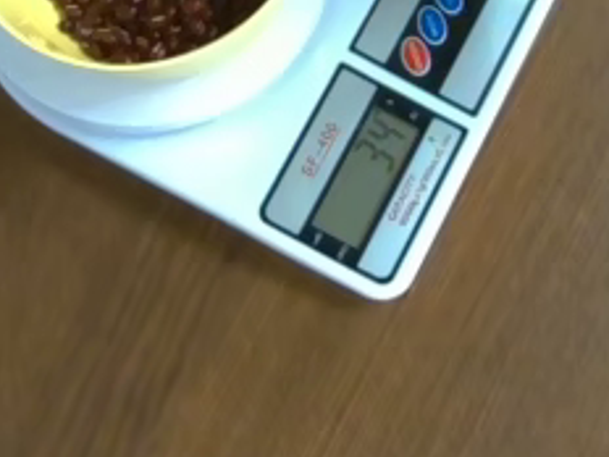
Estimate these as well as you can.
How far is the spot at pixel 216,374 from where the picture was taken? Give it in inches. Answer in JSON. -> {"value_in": 13.2}
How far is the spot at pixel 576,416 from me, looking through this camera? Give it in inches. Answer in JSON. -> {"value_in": 12.6}
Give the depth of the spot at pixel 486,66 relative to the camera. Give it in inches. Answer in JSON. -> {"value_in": 12.9}
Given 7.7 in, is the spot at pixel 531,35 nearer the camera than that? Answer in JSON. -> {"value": false}
